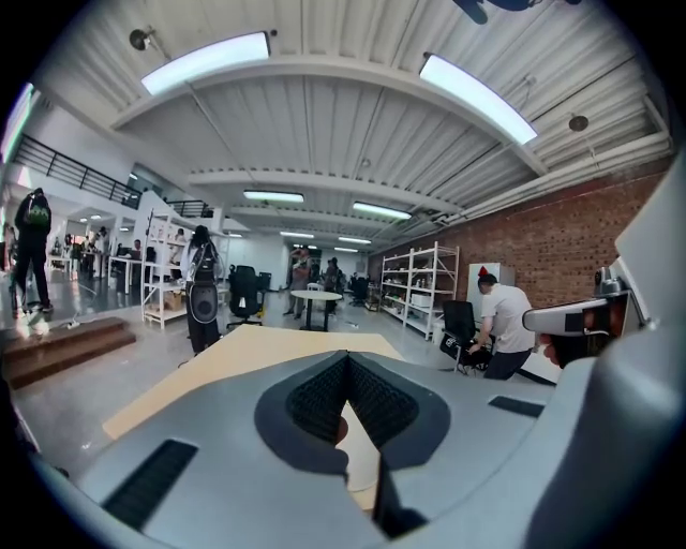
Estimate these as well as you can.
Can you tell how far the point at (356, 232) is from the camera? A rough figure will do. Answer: About 206 in
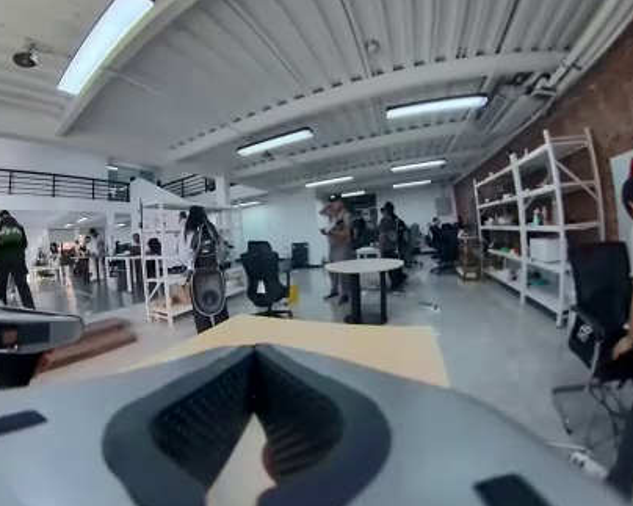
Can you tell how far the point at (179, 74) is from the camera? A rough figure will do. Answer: About 63 in
